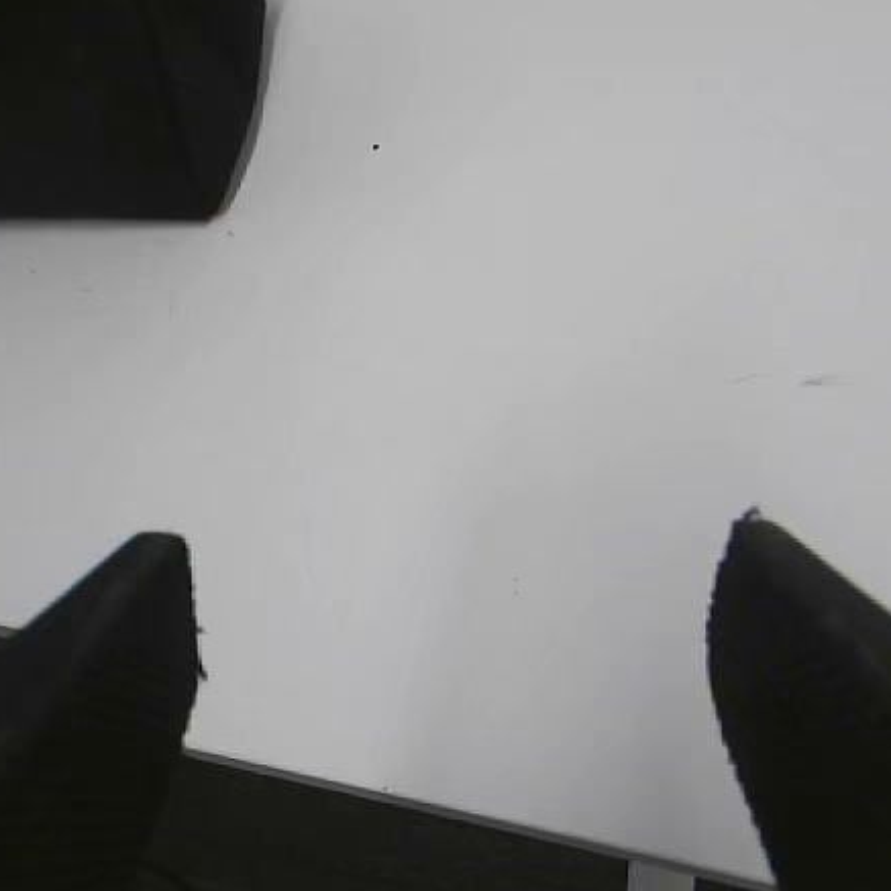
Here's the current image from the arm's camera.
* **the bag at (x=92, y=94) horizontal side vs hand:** left
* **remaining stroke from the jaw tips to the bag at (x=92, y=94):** 28 centimeters
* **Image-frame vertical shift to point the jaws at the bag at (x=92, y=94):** up
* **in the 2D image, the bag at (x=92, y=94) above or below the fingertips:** above
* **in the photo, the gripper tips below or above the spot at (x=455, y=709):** above
